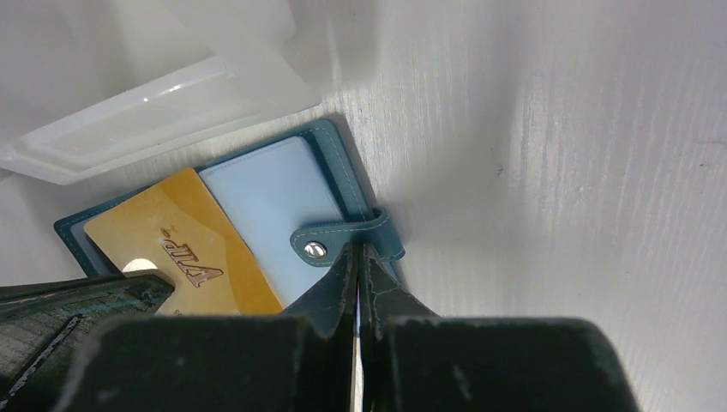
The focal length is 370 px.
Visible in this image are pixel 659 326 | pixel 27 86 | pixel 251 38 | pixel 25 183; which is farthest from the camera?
pixel 25 183

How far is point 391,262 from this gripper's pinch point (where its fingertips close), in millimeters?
19

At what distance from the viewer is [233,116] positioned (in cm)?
11.5

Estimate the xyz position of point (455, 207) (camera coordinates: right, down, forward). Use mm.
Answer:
(37, 0, 146)

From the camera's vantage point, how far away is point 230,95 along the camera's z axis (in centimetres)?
10.7

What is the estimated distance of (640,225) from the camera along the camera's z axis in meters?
0.13

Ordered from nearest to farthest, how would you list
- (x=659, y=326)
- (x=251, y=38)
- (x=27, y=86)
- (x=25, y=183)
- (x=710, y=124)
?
1. (x=251, y=38)
2. (x=710, y=124)
3. (x=659, y=326)
4. (x=27, y=86)
5. (x=25, y=183)

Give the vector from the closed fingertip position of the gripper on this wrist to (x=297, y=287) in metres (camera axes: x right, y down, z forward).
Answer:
(-0.029, 0.022, 0.027)

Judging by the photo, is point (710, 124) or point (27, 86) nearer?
point (710, 124)

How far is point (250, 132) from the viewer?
155 mm

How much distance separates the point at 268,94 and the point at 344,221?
0.06 m

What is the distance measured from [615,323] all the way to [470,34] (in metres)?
0.13

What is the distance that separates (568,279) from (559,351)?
0.436ft

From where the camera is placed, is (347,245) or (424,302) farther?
(424,302)

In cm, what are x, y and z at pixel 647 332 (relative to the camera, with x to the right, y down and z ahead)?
(11.4, 5.0, 14.7)

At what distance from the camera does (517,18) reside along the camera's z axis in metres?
0.12

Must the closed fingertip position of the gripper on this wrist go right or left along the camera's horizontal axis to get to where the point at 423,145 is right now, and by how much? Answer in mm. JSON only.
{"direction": "right", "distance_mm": 25}

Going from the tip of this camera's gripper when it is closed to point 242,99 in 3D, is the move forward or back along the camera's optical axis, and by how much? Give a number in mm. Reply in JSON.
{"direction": "back", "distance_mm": 42}

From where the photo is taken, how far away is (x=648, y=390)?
0.16 metres

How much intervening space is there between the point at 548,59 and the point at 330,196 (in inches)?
3.57

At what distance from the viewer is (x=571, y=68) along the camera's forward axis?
0.12 meters

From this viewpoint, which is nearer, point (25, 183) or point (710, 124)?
point (710, 124)

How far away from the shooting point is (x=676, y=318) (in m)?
0.14

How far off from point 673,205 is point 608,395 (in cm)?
13.1

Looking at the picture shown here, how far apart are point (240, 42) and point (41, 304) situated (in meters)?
0.14

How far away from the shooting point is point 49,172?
5.55 inches

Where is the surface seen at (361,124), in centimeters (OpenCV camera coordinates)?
(0.0, -3.2, 14.2)
